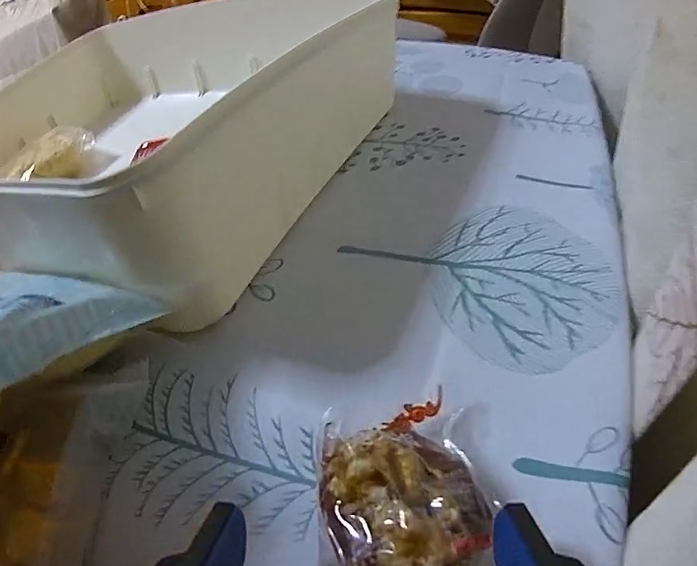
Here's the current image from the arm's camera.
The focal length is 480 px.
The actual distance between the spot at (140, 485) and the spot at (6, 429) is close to 55 mm.
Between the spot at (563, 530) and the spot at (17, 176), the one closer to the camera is the spot at (563, 530).
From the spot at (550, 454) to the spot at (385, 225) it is 134 mm.
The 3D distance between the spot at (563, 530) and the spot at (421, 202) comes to 171 mm.
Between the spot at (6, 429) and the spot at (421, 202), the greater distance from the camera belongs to the spot at (421, 202).
